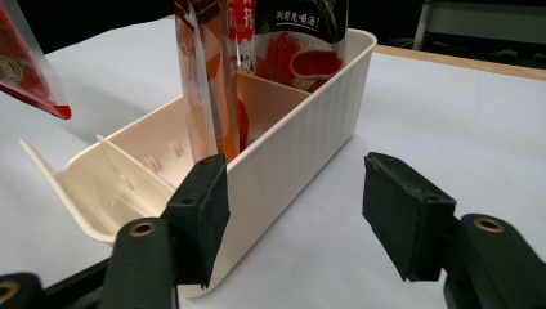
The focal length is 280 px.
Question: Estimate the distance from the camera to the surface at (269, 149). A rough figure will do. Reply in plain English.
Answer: Estimated at 15 cm.

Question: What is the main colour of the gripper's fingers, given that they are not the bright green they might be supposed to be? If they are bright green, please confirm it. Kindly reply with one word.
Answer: Black

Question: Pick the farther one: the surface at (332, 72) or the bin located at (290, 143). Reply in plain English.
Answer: That's the surface at (332, 72).

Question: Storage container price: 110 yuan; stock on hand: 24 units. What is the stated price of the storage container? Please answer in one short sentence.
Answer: The stated price of the storage container is 110 yuan.

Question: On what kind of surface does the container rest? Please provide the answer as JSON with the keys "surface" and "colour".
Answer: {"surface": "flat tabletop", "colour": "white"}

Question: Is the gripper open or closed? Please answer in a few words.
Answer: The gripper is open.

